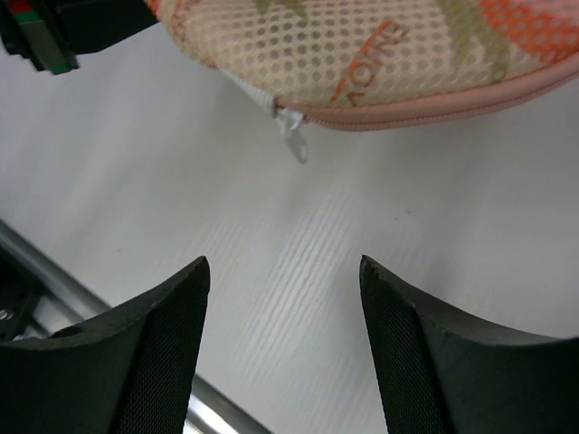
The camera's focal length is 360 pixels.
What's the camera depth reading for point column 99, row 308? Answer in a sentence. The depth at point column 99, row 308 is 29.5cm.
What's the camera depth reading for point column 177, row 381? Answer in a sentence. The depth at point column 177, row 381 is 10.6cm.
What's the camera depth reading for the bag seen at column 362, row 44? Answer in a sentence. The depth at the bag seen at column 362, row 44 is 8.6cm.
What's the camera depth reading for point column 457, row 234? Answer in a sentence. The depth at point column 457, row 234 is 20.7cm.
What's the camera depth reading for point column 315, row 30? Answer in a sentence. The depth at point column 315, row 30 is 9.0cm.
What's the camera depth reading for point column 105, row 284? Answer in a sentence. The depth at point column 105, row 284 is 29.7cm.
